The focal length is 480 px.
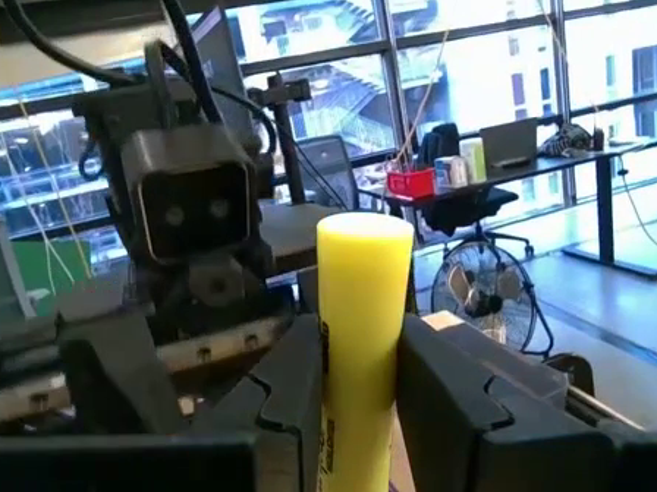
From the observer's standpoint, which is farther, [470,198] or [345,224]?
[470,198]

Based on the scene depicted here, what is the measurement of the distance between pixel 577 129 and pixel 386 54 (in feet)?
5.370

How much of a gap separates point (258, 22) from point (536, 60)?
2399mm

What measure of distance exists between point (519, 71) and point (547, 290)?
2088 millimetres

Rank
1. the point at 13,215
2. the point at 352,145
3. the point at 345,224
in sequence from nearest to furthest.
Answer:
the point at 345,224 < the point at 13,215 < the point at 352,145

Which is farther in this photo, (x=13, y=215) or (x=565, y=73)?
(x=565, y=73)

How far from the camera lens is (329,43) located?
373.6cm

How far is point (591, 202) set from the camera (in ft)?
14.340

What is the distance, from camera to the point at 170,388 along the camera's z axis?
14.6cm

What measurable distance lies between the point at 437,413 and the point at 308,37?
3975 millimetres

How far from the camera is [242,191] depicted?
198 millimetres

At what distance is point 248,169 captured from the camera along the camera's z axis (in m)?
0.195

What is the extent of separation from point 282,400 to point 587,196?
192.86 inches

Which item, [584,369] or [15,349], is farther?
[584,369]

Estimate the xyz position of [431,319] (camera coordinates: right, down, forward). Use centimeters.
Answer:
(17.6, 12.6, 81.5)

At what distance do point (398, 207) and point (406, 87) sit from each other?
1667 millimetres

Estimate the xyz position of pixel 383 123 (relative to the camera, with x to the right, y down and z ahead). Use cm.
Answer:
(44.8, -100.0, 392.4)

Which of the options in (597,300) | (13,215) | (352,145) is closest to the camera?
(597,300)

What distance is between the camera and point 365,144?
391.7cm

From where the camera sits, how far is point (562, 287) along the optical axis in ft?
10.170

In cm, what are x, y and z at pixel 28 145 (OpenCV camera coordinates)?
(-207.5, -69.4, 322.3)

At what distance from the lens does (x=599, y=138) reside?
282.0 centimetres

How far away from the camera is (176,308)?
0.191m
